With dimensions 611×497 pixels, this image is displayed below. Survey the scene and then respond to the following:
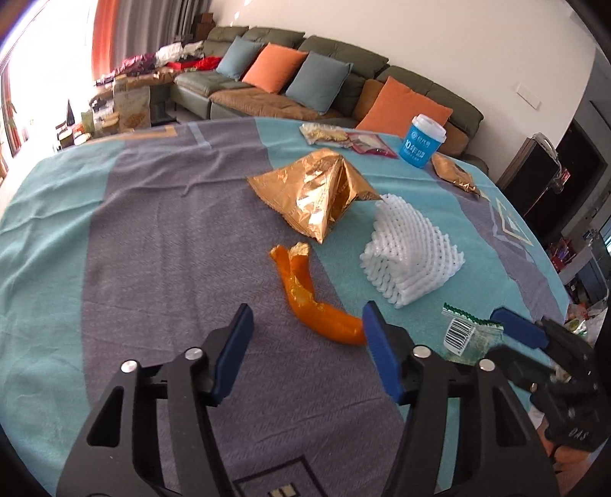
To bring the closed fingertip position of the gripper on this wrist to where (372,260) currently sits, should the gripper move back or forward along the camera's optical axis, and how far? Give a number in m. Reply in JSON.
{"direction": "forward", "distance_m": 0.023}

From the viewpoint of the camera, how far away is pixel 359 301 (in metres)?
0.151

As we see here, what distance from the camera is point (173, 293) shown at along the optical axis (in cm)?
11.8

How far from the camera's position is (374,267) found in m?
0.156

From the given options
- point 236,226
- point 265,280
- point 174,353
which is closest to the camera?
point 174,353

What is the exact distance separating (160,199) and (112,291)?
8.3 centimetres

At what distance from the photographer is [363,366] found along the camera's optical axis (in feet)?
0.402

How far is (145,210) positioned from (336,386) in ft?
0.579

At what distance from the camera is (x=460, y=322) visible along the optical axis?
124 mm

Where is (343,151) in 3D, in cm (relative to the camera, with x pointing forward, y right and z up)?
(28.0, 4.2, 12.0)

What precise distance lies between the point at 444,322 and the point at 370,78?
1.541 meters

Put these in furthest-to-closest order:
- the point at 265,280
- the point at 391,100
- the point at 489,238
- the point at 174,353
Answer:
the point at 391,100 → the point at 489,238 → the point at 265,280 → the point at 174,353

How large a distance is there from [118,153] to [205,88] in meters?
1.558

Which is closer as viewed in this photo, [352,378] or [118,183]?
[352,378]

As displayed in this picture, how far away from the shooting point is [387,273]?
15.4cm

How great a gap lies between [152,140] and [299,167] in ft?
0.574

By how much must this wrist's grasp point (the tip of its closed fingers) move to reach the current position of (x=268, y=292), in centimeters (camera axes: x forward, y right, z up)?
(0.7, -2.4, 0.8)

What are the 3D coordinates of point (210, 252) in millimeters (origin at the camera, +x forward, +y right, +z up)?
(143, -64, -4)

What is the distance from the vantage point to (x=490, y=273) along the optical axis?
0.217 meters

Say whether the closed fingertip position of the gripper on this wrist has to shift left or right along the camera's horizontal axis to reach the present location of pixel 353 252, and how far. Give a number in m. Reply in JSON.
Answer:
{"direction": "right", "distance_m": 0.034}

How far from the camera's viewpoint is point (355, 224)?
0.196 meters

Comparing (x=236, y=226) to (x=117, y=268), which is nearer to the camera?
(x=117, y=268)

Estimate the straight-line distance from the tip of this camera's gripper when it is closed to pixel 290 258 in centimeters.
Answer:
3.1

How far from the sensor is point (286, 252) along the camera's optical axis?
14.0 cm

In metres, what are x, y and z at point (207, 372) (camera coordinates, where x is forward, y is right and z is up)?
(0.065, -0.034, -0.042)

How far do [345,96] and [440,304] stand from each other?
143.6 cm

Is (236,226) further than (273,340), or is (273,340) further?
(236,226)
